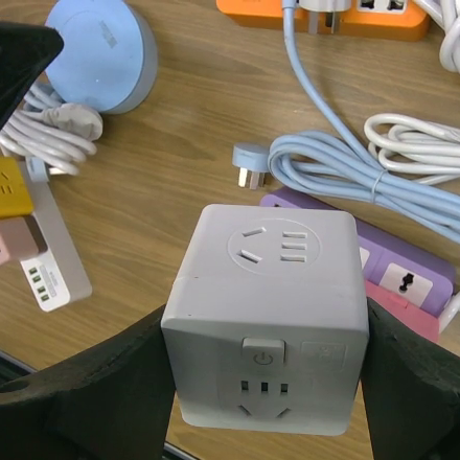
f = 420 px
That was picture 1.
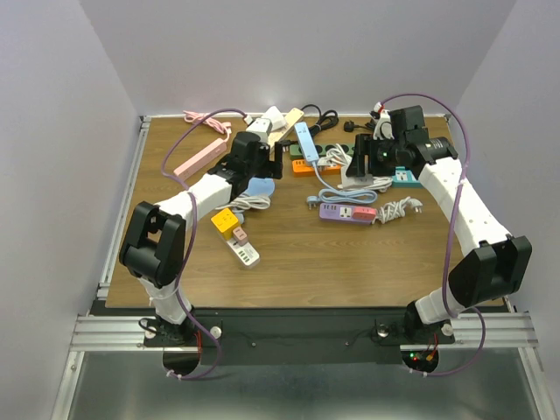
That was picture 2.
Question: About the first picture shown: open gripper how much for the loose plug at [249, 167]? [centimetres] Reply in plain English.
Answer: To grasp the loose plug at [249, 167], the gripper must open about 2.8cm.

